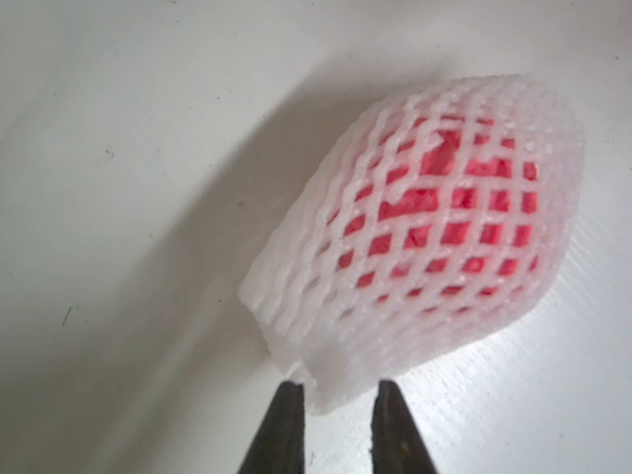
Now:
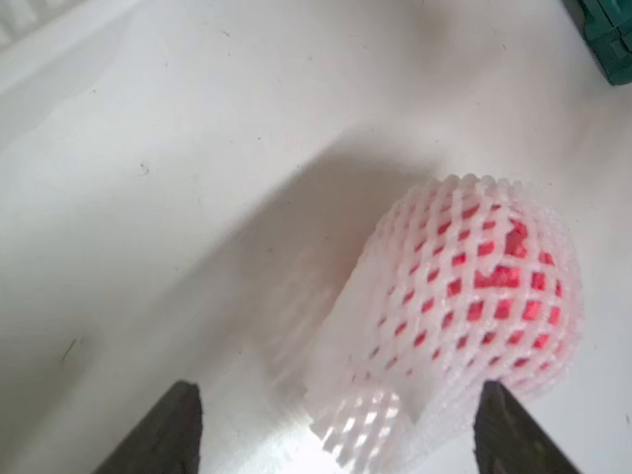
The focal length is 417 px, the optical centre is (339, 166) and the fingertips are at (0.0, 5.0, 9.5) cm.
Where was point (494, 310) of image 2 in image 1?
[404, 240]
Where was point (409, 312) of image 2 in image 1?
[305, 258]
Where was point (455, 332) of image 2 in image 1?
[355, 271]
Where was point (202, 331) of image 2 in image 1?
[184, 286]
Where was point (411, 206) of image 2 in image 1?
[346, 139]
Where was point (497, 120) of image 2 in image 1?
out of view
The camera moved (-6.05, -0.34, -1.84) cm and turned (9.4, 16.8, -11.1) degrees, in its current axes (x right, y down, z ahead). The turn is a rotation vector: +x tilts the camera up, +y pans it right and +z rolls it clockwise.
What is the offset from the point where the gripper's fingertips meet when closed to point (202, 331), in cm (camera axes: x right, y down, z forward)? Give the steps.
Match in image 1: (184, 286)
Lens distortion: small
With the camera's turn undone = (184, 286) rotated by (-9.4, -16.8, 11.1) degrees = (-30, 341)
Parallax in x = -30 - 202 = -232 px
Pixels from centre = -30 - 339 = -369 px
Depth = (focal length * move right - pixels from centre * move ahead) / parallax = (417 * (-6.05) - (-369) * (-1.84)) / (-232) = (-2522.85 - 678.96) / (-232) = -3201.81 / (-232) = 13.8 cm
Right of the camera ~ -4.5 cm
Down from the camera ~ 5.1 cm
Offset = (right, down, depth) - fingertips = (-4.5, 5.1, 13.8) - (0.0, 5.0, 9.5) = (-4.5, 0.1, 4.3) cm
Would the fingertips close on that exact spot? no
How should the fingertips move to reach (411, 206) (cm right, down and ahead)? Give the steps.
Match in image 1: (346, 139)
Lens distortion: small
With the camera's turn undone = (346, 139) rotated by (-9.4, -16.8, 11.1) degrees = (220, 198)
Parallax in x = 220 - 411 = -191 px
Pixels from centre = 220 - 339 = -119 px
Depth = (focal length * move right - pixels from centre * move ahead) / parallax = (417 * (-6.05) - (-119) * (-1.84)) / (-191) = (-2522.85 - 218.96) / (-191) = -2741.81 / (-191) = 14.4 cm
Right of the camera = (x - centre x) * depth / focal length = (411 - 339) * 14.4 / 417 = 2.5 cm
Down from the camera = (y - centre y) * depth / focal length = (206 - 166) * 14.4 / 417 = 1.4 cm
Offset = (right, down, depth) - fingertips = (2.5, 1.4, 14.4) - (0.0, 5.0, 9.5) = (2.5, -3.6, 4.9) cm
Would the fingertips close on that exact spot? no
